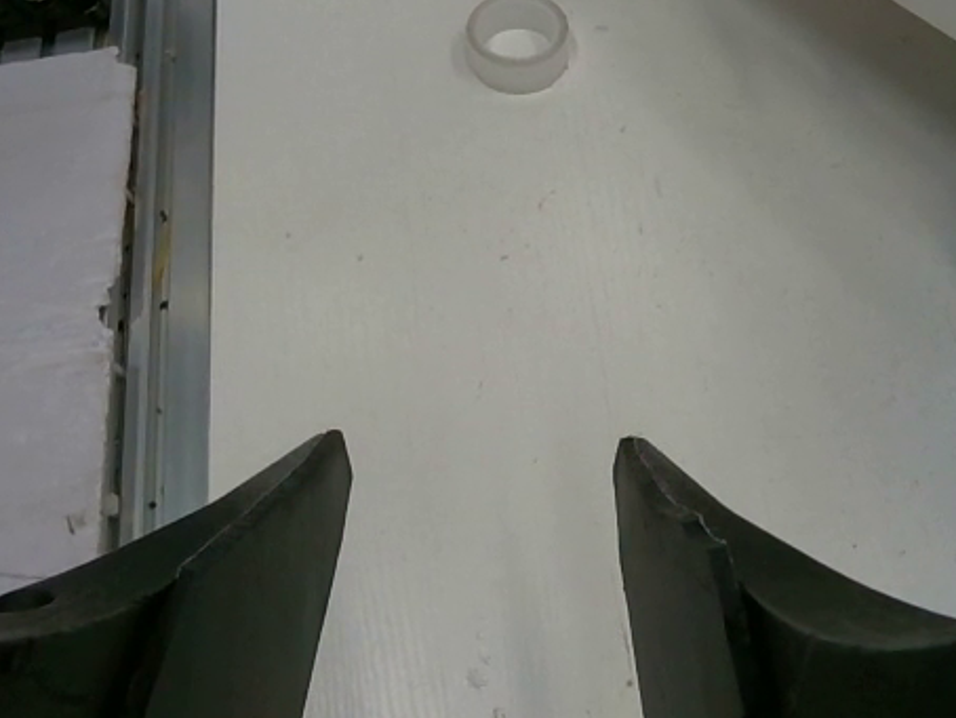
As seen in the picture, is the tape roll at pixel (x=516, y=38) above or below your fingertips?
above
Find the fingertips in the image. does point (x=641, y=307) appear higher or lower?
higher
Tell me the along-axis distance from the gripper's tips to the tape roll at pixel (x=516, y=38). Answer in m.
0.315 metres
